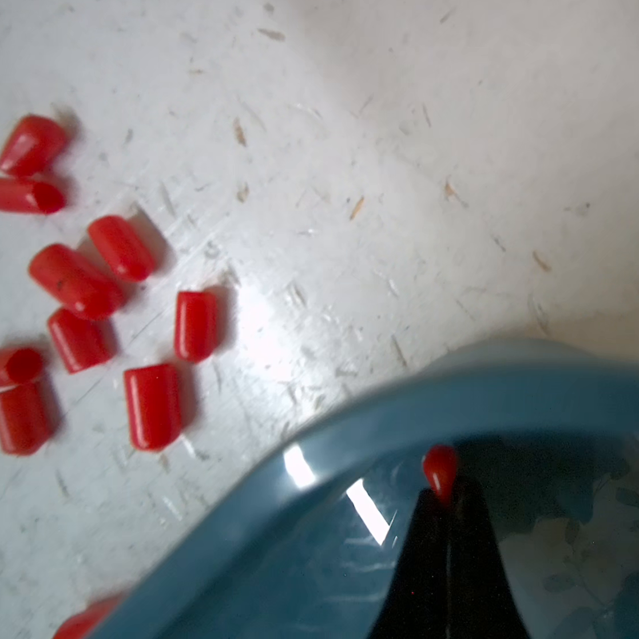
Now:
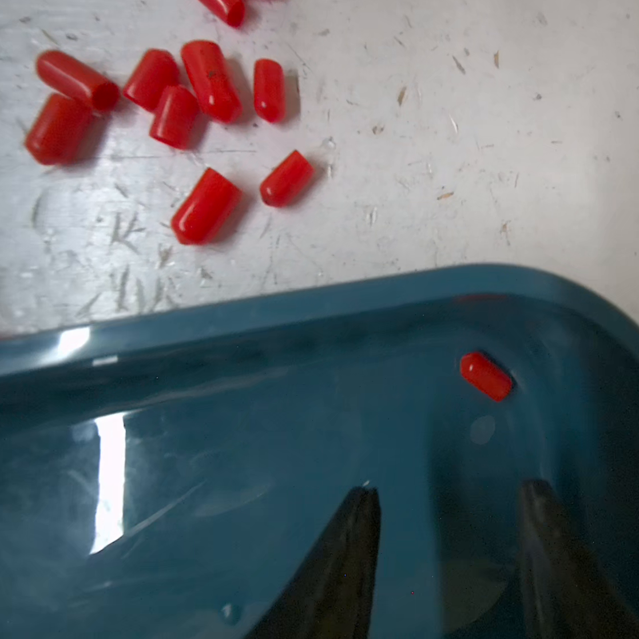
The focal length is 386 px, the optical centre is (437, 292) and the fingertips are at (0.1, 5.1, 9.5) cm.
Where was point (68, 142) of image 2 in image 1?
[32, 424]
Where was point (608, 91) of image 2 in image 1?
out of view
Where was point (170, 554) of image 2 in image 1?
out of view
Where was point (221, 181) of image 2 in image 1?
[146, 374]
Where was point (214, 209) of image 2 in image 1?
[159, 402]
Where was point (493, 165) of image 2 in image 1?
[386, 121]
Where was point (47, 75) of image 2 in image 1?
out of view
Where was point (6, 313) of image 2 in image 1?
[103, 575]
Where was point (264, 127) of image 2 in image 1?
[151, 284]
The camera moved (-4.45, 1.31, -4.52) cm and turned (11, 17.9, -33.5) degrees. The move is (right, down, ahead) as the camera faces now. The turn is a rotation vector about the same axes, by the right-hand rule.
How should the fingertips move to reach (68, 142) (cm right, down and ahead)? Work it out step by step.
Match in image 1: (32, 424)
Lens distortion: small
Without the rotation = (32, 424) rotated by (-11, -17.9, 33.5) degrees = (-429, 146)
Shift in x = -429 - 68 = -497 px
Pixels from centre = -429 - 437 = -866 px
Depth = (focal length * move right - pixels from centre * move ahead) / shift = (386 * (-4.45) - (-866) * (-4.52)) / (-497) = (-1717.7 - 3914.32) / (-497) = -5632.02 / (-497) = 11.3 cm
Right of the camera ~ -10.9 cm
Down from the camera ~ -4.1 cm
Offset = (right, down, depth) - fingertips = (-10.9, -4.1, 11.3) - (0.1, 5.1, 9.5) = (-11.0, -9.2, 1.8) cm
Between the fingers? no
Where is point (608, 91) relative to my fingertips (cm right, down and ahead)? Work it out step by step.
Match in image 1: out of view, so can't triangulate
Estimated depth ~ 15.9 cm
Right of the camera ~ 7.1 cm
Down from the camera ~ -7.8 cm
Offset = (right, down, depth) - fingertips = (7.1, -7.8, 15.9) - (0.1, 5.1, 9.5) = (7.0, -12.9, 6.4) cm
Between the fingers? no
